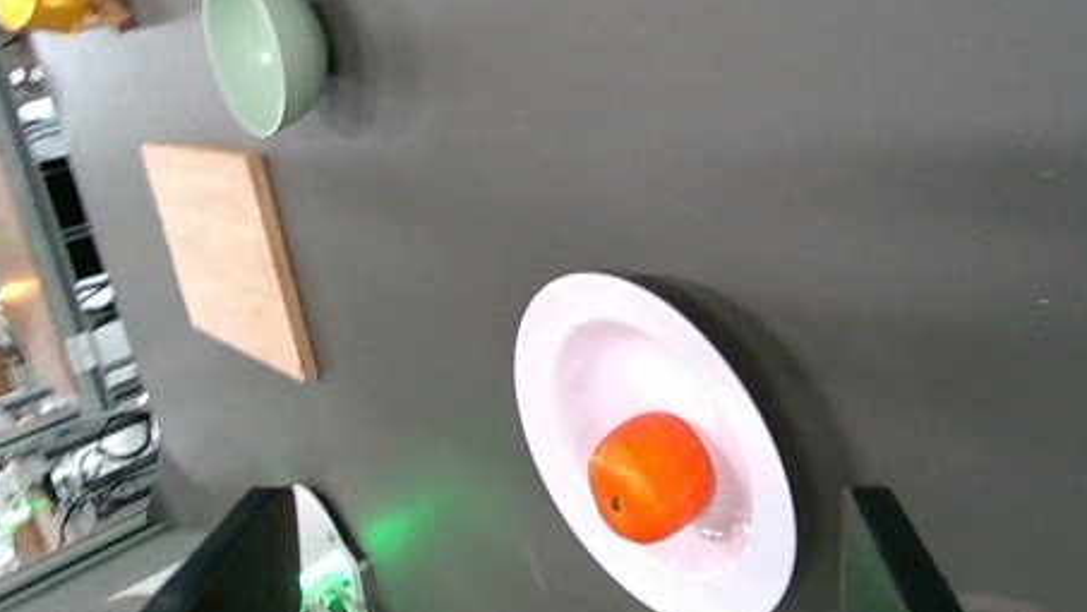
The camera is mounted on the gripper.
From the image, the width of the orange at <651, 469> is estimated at 7 cm.
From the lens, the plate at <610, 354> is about 56 cm away.
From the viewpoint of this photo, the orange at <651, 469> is 50 cm away.
